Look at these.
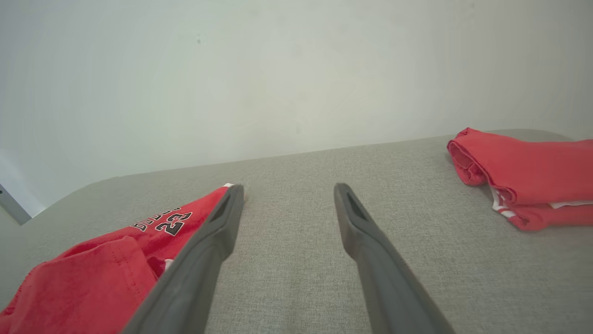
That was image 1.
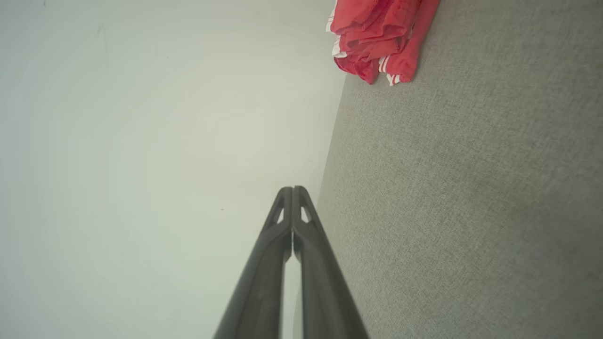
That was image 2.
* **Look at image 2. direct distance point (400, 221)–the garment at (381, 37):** 19.8 cm
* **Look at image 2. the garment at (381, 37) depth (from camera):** 24.7 cm
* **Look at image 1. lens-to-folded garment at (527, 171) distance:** 22.3 cm
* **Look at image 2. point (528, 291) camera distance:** 12.0 cm
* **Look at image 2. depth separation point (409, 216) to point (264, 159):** 43.5 cm
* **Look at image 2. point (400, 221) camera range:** 22.6 cm
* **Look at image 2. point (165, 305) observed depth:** 76.8 cm
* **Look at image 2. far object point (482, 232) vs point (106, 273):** point (106, 273)
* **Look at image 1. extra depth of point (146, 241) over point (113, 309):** 7.5 cm
